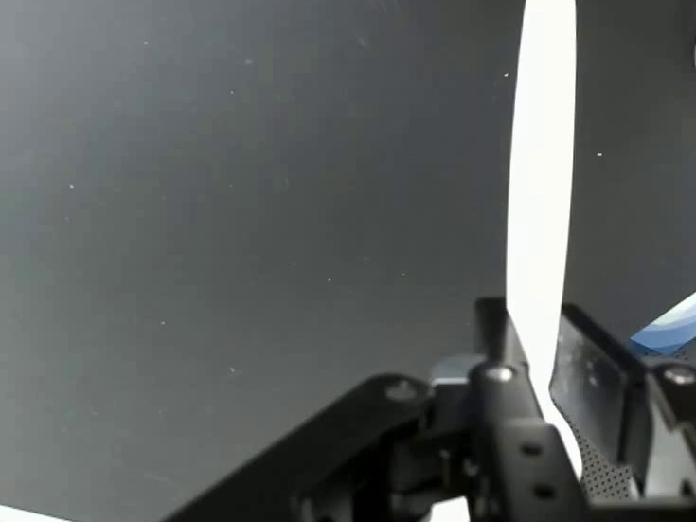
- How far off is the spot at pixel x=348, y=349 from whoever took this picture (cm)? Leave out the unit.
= 47.0
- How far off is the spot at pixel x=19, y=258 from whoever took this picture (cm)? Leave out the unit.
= 41.6
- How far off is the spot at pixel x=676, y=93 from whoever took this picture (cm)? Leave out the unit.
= 32.5
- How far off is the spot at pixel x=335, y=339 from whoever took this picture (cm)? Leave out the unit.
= 46.2
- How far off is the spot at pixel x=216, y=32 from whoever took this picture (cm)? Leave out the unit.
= 31.3
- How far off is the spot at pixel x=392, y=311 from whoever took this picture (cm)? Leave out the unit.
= 44.1
